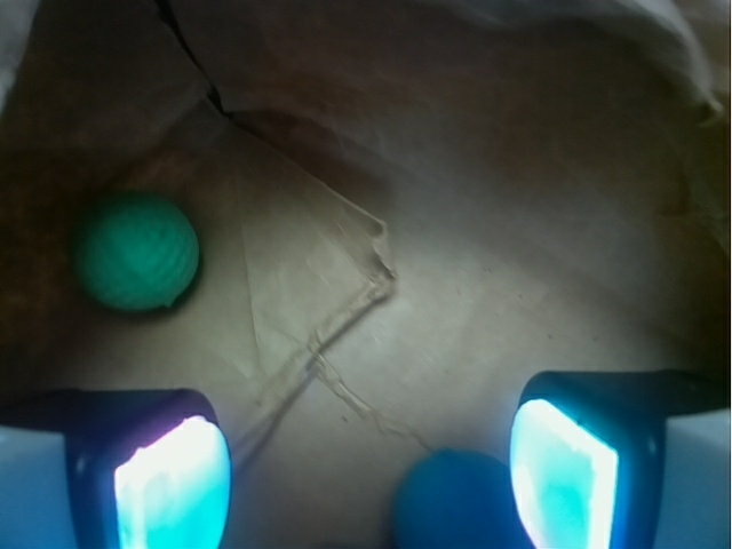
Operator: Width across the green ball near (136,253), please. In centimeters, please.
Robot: In reality, the green ball near (136,253) is 3.8 centimeters wide.
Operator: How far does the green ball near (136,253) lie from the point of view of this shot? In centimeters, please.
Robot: The camera sees the green ball near (136,253) at a depth of 11.3 centimeters.
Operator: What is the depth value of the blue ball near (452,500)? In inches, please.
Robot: Measured from the camera, the blue ball near (452,500) is 4.6 inches away.
